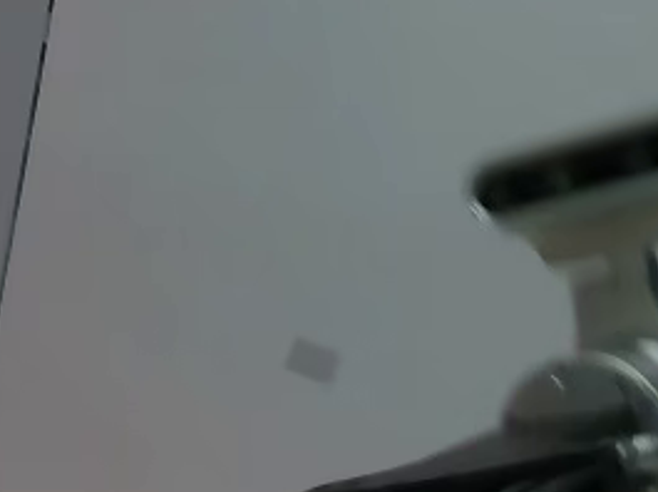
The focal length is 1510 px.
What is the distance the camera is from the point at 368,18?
905 millimetres

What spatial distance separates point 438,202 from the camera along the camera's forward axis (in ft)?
2.912

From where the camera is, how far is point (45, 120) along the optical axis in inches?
37.07

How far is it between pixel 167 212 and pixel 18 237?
95 millimetres

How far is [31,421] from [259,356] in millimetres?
145

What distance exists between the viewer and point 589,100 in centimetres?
87.4

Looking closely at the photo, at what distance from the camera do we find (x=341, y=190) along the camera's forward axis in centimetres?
90.0

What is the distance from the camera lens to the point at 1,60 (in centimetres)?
89.7

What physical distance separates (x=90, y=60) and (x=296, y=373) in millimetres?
234

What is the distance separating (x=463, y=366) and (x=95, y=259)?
0.765 feet

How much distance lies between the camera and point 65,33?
94.4 cm

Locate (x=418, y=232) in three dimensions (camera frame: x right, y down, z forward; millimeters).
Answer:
(53, -8, 889)

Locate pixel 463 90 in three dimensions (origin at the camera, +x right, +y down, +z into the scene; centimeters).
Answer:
(7.9, -9.2, 89.0)

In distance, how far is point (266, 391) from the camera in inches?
35.43

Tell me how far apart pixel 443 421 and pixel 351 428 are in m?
0.054

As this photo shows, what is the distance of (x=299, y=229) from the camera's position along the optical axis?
90.4cm

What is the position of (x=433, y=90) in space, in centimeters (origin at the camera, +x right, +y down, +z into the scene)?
(6.2, -9.2, 89.3)

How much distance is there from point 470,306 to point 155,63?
0.246 metres
